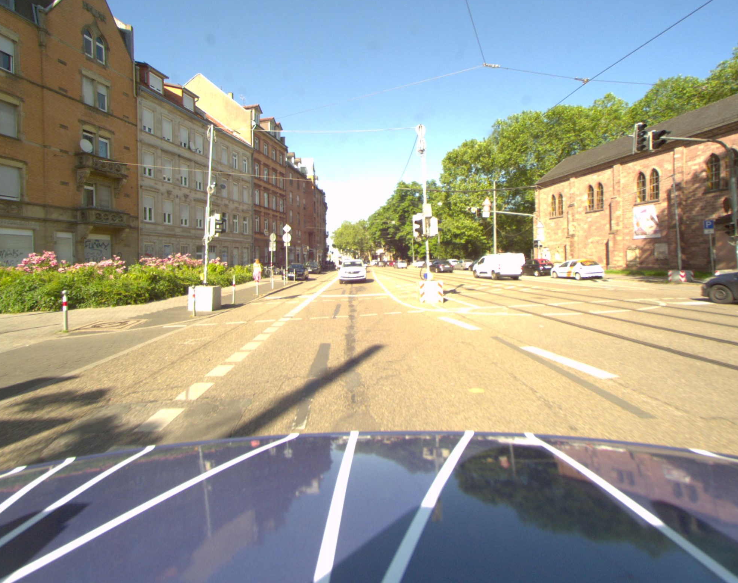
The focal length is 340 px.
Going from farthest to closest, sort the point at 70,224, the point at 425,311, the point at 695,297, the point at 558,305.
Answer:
the point at 70,224 → the point at 695,297 → the point at 558,305 → the point at 425,311

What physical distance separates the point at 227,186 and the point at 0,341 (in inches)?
1195

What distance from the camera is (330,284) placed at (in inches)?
952

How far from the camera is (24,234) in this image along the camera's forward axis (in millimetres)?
17736

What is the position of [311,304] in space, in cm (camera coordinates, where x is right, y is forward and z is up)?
(-228, 1312, -45)

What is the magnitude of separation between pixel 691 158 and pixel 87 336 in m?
34.4

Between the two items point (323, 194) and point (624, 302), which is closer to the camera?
point (624, 302)

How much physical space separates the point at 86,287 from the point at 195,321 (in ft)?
17.2

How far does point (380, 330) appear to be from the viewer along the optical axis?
8.77 meters

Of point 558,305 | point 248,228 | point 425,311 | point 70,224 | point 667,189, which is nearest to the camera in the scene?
point 425,311

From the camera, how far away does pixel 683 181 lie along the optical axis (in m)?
24.2

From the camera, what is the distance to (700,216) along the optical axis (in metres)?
23.5

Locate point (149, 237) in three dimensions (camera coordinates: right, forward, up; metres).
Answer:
(-16.98, 25.22, 4.17)

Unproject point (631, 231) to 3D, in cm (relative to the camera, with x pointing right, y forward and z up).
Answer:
(2125, 2830, 493)

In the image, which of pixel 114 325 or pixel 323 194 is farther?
pixel 323 194

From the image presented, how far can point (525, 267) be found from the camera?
23214 millimetres

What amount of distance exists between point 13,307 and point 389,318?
36.9ft

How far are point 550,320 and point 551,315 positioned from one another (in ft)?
3.29

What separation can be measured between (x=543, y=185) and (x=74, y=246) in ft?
136

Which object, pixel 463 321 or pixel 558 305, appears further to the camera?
pixel 558 305

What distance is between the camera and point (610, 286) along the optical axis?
2271cm

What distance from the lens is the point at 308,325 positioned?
8.73 meters

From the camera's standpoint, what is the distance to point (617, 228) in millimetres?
28878
